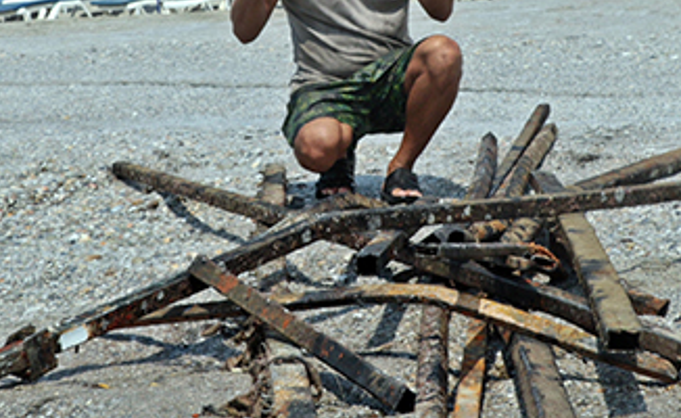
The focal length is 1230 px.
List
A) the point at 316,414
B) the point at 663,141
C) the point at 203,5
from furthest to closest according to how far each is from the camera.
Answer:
the point at 203,5 → the point at 663,141 → the point at 316,414

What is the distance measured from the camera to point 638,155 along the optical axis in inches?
236

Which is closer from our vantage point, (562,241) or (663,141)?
(562,241)

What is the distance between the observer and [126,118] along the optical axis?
783 centimetres

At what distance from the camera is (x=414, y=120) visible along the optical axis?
4.75 m

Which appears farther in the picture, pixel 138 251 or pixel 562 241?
pixel 138 251

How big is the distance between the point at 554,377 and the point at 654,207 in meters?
2.23

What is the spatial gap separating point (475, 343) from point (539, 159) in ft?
6.58

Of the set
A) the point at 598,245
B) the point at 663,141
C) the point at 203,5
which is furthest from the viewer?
the point at 203,5

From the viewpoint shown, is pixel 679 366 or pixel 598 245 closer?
pixel 679 366

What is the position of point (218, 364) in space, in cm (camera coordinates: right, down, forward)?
(-37, 47, 377)

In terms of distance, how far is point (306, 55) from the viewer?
4.89m

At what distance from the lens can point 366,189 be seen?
18.2ft

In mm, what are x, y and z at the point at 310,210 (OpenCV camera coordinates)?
(-105, 3, 4263)

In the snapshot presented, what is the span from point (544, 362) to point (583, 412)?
181 millimetres

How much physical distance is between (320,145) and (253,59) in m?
5.83

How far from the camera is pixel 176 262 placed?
4789mm

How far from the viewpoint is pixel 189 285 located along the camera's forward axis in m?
3.58

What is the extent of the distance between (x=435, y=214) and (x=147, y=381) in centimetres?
100

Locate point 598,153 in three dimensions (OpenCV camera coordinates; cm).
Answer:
(128, -27, 611)

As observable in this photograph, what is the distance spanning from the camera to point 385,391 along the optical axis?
9.77 ft

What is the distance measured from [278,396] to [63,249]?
86.5 inches

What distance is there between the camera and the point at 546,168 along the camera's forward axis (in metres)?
5.89
